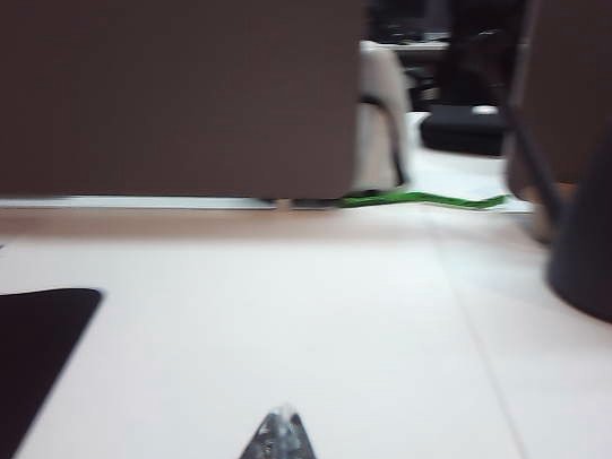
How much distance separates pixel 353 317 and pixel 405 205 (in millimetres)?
307

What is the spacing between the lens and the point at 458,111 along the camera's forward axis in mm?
1117

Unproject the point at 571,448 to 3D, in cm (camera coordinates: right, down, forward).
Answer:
(17.7, 14.6, 34.0)

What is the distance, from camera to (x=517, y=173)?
2.216 ft

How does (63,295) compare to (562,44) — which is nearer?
(63,295)

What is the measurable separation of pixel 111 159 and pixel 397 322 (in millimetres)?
449

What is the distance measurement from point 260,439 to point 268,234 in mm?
347

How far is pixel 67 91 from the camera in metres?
0.662

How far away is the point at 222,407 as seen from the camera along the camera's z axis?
0.381m

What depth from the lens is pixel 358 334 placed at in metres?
0.459

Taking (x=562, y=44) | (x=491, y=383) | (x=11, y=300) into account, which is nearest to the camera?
(x=491, y=383)

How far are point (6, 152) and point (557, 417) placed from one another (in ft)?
2.328

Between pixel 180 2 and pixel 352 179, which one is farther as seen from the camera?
pixel 352 179

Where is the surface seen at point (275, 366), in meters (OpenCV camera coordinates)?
(-0.024, 0.111, 0.420)

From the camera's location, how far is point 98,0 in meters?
0.611

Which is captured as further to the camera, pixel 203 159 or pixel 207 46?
pixel 203 159

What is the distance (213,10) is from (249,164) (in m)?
0.194

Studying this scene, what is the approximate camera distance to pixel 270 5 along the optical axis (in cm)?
60.3

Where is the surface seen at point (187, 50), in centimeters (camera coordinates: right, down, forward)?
(-14.5, -21.9, 63.1)

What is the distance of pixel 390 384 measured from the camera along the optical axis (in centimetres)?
39.8

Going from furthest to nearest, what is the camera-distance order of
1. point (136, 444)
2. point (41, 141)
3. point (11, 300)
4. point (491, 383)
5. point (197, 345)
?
point (41, 141) > point (11, 300) > point (197, 345) > point (491, 383) > point (136, 444)

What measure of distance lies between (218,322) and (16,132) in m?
0.423

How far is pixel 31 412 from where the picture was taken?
1.230 feet
